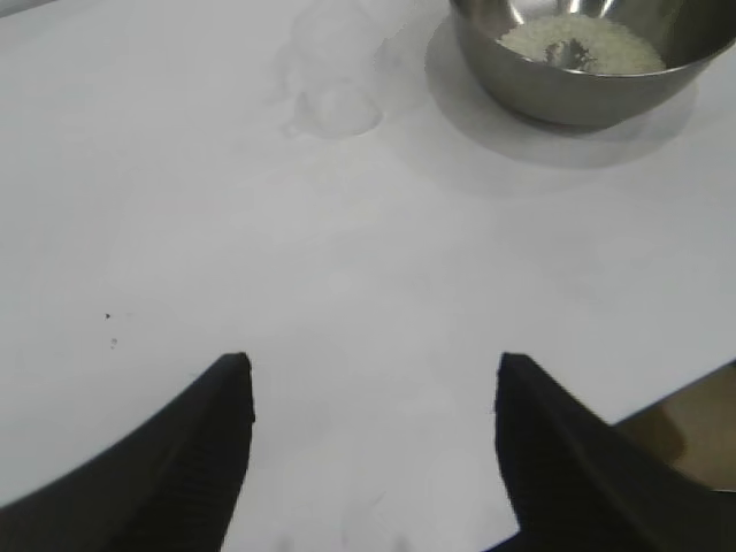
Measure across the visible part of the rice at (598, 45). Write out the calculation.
True span ~ 12.0 cm
Opposite edges: (513, 29), (661, 58)
Apparent span = sqrt((661 - 513)**2 + (58 - 29)**2) = 151 px
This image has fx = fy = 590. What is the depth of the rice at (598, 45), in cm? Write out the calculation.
Depth = focal length * true span / apparent span = 590 * 12.0 / 151 = 46.9 cm
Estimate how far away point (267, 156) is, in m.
0.443
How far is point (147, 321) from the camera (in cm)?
37.2
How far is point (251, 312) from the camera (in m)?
0.374
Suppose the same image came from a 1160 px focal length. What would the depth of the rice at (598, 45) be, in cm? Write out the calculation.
Depth = focal length * true span / apparent span = 1160 * 12.0 / 151 = 92.2 cm
